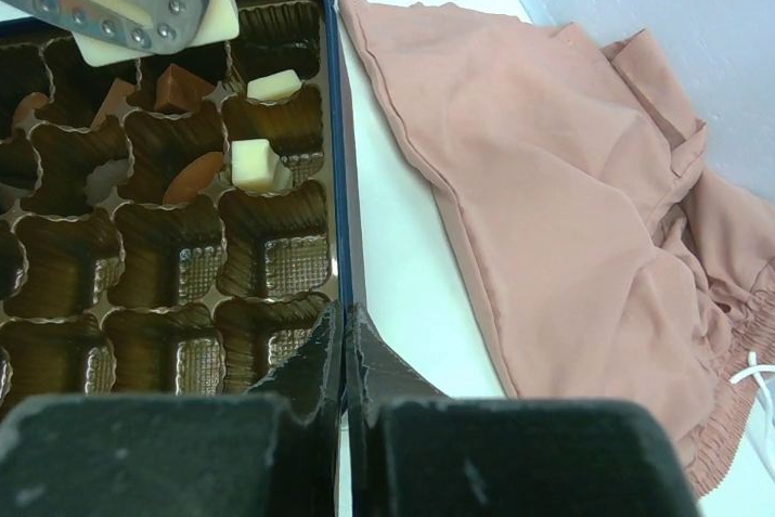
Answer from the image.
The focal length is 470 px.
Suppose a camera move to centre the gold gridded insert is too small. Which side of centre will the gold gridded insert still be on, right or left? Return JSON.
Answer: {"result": "left"}
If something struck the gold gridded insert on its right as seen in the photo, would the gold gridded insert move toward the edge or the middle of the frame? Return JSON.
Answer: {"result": "the edge"}
